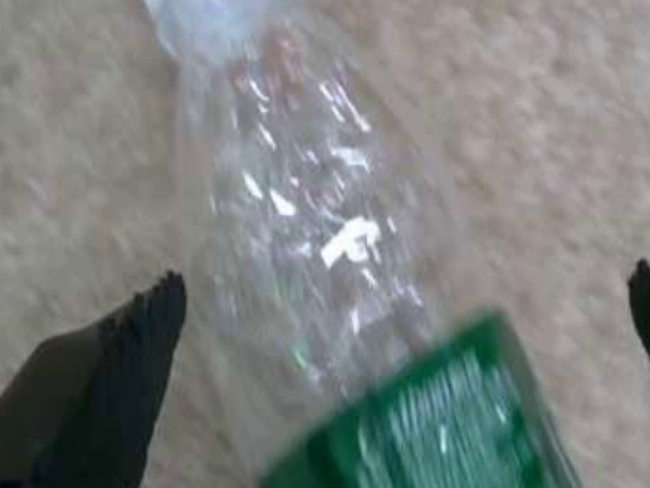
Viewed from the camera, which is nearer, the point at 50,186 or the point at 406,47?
the point at 50,186

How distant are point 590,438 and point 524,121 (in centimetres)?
7.6

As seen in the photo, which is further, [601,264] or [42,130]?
[601,264]

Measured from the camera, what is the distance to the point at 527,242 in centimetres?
18.4

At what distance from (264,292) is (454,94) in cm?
8.2

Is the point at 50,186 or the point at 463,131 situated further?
the point at 463,131

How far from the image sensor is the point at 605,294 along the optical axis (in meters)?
0.186

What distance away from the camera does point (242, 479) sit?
5.66 inches

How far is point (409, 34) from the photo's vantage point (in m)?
0.193

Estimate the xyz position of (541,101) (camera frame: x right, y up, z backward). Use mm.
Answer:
(71, 35, -199)

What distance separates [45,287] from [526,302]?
12.7 centimetres

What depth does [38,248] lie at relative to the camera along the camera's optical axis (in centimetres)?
14.6

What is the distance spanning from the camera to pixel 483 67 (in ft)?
0.645

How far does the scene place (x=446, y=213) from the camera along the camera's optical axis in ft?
0.581

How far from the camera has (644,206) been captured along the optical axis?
0.656 ft

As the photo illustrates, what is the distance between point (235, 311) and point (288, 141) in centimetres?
3.3

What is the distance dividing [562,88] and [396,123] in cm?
6.3

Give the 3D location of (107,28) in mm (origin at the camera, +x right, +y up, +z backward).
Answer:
(-55, 41, -165)

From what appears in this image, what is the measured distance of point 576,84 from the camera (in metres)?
0.206

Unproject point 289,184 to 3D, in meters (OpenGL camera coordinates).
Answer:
(-0.008, 0.011, -0.151)

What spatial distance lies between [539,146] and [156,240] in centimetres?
11.9
